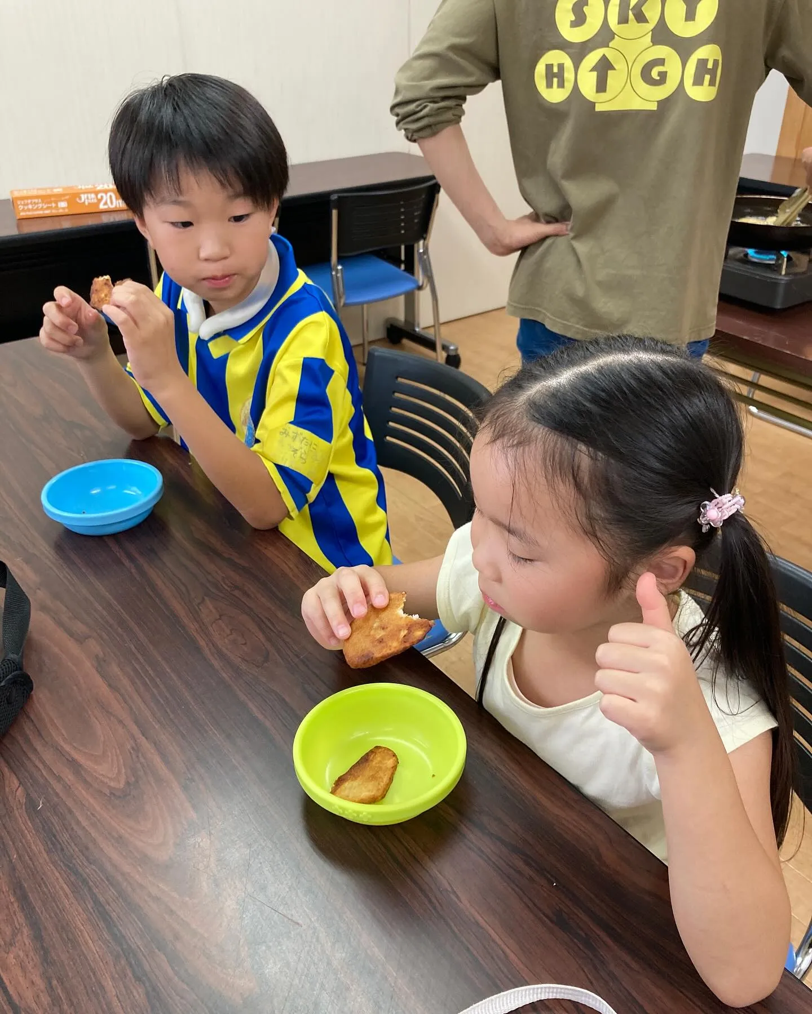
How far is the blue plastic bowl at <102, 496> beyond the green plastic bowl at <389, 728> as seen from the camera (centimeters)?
25.9
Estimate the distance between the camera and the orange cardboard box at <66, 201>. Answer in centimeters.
218.3
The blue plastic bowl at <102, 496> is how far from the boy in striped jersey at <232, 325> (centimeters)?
23.0
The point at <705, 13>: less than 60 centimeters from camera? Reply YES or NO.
NO
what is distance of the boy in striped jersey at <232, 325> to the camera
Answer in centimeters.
118.0
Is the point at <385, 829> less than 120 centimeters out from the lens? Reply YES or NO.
YES
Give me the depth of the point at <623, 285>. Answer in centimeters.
132.9
